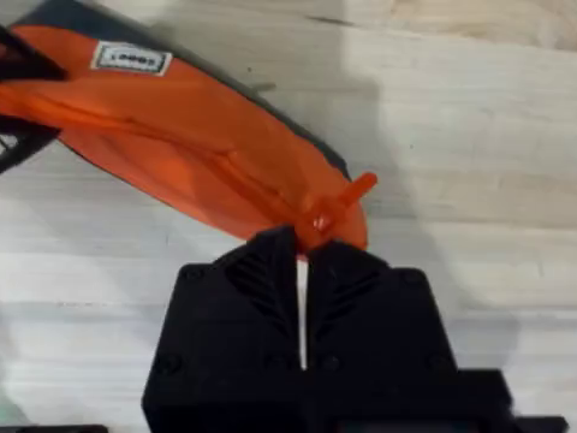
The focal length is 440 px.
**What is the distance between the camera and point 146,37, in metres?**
0.257

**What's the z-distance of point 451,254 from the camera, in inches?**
14.3

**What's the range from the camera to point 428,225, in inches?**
13.6

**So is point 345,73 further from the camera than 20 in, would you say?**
nope

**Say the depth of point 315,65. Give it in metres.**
0.276

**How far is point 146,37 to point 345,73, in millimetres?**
123

